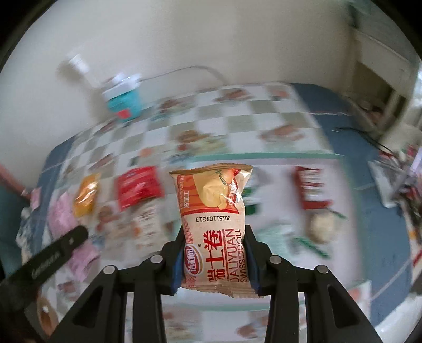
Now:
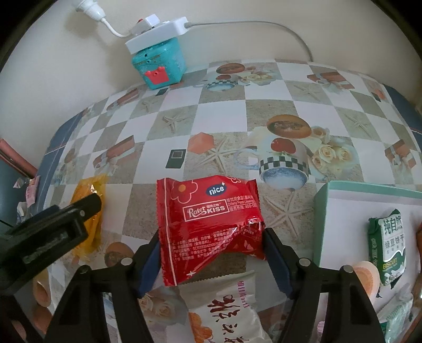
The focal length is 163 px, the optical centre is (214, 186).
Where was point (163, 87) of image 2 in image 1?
[128, 121]
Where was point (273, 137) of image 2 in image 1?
[179, 144]
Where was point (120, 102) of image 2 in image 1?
[102, 131]
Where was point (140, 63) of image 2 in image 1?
[112, 107]
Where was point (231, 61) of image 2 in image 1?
[170, 97]
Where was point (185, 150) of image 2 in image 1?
[138, 157]
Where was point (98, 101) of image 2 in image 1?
[85, 130]
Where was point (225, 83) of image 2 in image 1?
[162, 116]
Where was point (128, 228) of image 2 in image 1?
[111, 197]
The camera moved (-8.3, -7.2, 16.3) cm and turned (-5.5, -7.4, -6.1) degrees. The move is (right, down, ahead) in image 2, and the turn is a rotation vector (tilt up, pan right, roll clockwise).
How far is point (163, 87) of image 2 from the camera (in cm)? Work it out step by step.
Match in image 1: (128, 121)
Lens distortion: too large to triangulate
Estimated depth ≈ 25.9 cm
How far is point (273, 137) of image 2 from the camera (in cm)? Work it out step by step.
Match in image 1: (179, 144)
Lens distortion: too large to triangulate
Estimated depth ≈ 16.1 cm
